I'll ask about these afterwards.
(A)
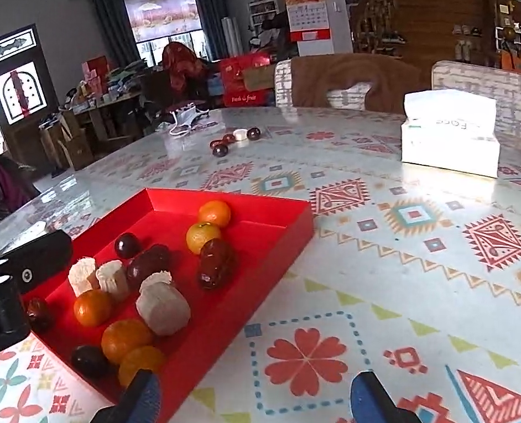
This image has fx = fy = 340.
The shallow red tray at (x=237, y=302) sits 22.8 centimetres from the camera.
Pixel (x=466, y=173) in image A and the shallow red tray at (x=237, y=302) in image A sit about 37.5 centimetres from each other.
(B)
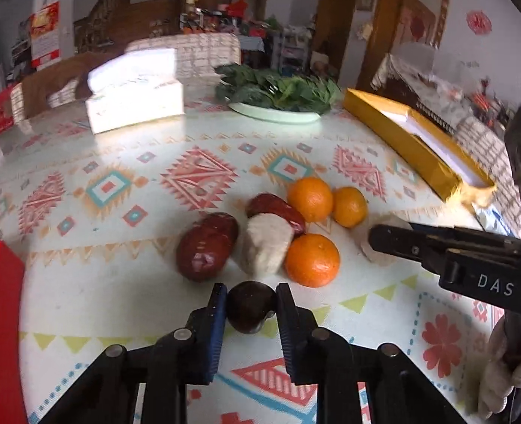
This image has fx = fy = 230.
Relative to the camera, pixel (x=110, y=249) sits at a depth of 14.3 centimetres.
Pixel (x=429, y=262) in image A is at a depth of 26.5 centimetres.
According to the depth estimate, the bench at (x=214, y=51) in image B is 67.3 centimetres from the camera.
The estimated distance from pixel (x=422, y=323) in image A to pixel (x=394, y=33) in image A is 403.7 centimetres.
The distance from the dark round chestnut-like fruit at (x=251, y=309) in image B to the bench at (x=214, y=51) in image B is 86.1 centimetres.
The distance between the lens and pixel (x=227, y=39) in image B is 66.5 centimetres.
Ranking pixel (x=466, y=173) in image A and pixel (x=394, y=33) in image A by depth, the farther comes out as pixel (x=394, y=33) in image A.
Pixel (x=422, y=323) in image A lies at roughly 21.0 centimetres from the camera.
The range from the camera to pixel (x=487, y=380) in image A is 15.7 centimetres.
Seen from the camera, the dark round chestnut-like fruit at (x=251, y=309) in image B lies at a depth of 10.8 centimetres.
